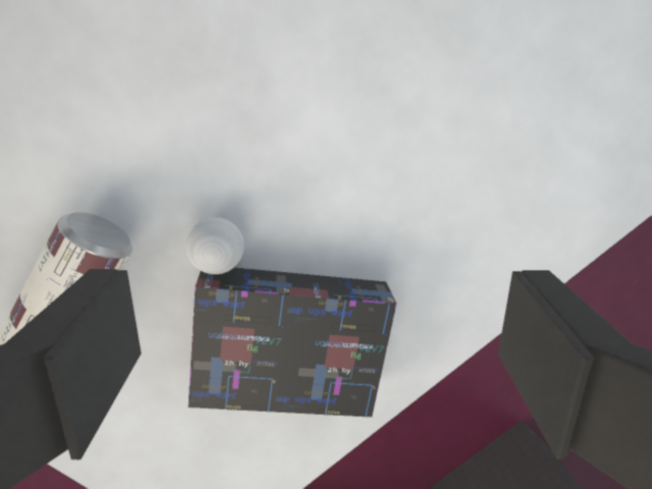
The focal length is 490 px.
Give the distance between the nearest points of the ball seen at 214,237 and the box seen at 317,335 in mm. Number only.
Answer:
4
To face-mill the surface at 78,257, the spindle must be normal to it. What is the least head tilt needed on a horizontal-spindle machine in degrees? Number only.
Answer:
90
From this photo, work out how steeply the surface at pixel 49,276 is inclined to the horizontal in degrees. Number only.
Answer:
24
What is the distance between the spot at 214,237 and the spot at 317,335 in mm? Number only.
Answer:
111
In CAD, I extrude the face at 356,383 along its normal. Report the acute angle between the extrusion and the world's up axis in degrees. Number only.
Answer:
0
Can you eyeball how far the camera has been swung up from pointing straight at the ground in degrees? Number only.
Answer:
22
